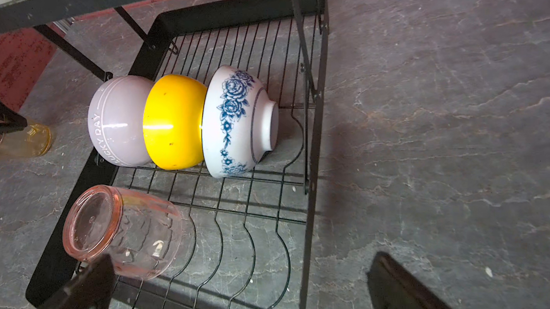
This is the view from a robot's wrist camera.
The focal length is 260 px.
**Which is farther from the tips of the gripper's fingers, the yellow bowl at (173, 108) or the blue-white floral bowl at (240, 114)?**
the yellow bowl

**Which direction in the image, down or up, should the dish rack at (228, 298) be moved toward the blue-white floral bowl at (240, 114)?**
up

